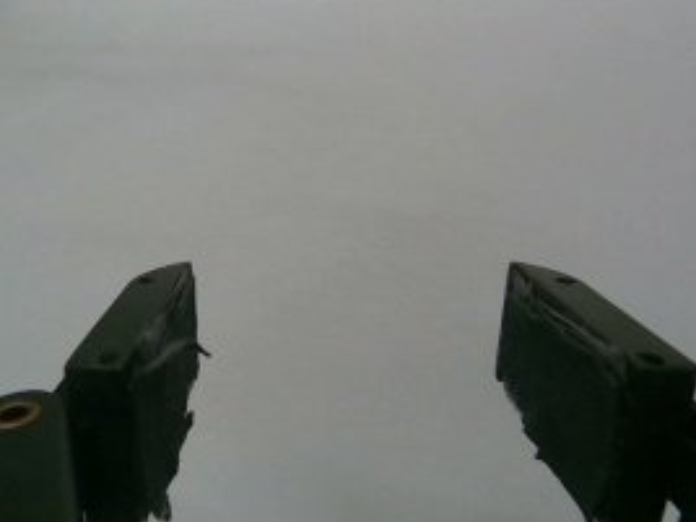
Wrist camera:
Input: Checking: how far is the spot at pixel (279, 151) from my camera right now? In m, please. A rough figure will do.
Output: about 0.25m
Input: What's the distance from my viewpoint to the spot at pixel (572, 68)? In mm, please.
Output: about 255mm
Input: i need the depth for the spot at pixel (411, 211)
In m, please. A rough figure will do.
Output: about 0.22m
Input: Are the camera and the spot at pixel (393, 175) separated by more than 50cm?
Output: no
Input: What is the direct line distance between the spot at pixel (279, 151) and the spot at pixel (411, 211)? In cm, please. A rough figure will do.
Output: about 7cm
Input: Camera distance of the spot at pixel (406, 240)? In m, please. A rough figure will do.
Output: about 0.21m
